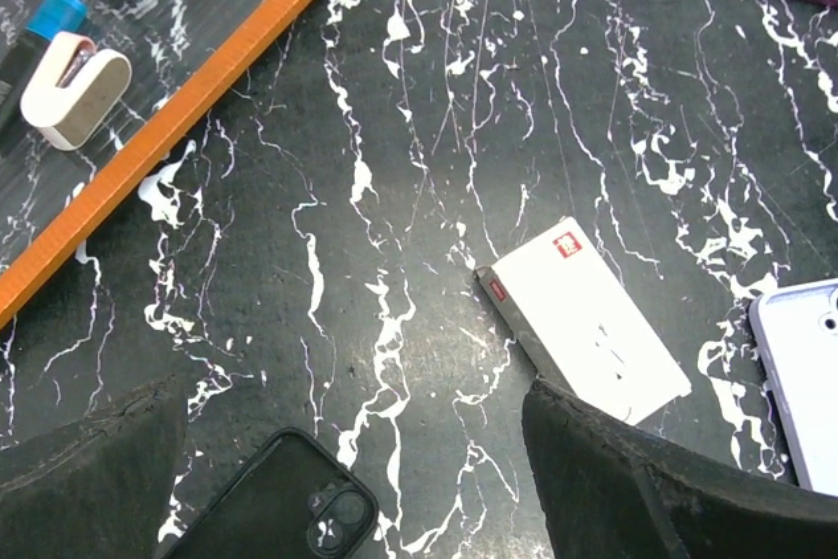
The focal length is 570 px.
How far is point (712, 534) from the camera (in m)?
0.069
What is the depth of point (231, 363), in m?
0.336
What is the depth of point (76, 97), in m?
0.322
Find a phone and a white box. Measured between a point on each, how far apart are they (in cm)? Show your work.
Phone: at (287, 522), depth ≈ 31.6 cm
White box: at (592, 345), depth ≈ 29.8 cm
Gap in the image plane ≈ 18.9 cm
Depth gap = 31.6 − 29.8 = 1.8 cm
Total distance = √(gap in the image plane² + depth gap²) = √(18.9² + 1.8²) = 19.0 cm
